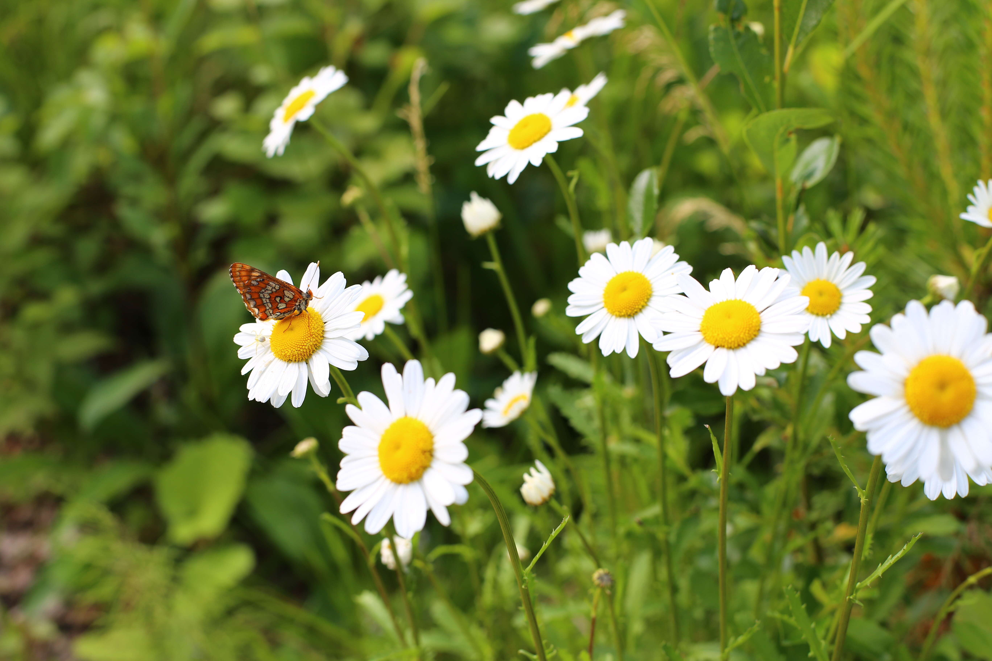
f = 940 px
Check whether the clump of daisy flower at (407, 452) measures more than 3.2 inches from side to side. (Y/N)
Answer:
N
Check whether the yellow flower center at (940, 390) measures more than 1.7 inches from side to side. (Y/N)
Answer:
N
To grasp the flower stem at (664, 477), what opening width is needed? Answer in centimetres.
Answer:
0.2 centimetres
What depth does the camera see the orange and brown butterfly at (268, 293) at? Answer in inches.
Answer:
12.3 inches
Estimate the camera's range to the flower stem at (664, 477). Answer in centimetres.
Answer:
34.1 centimetres
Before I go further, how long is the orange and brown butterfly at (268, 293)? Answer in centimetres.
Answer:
2.7 centimetres
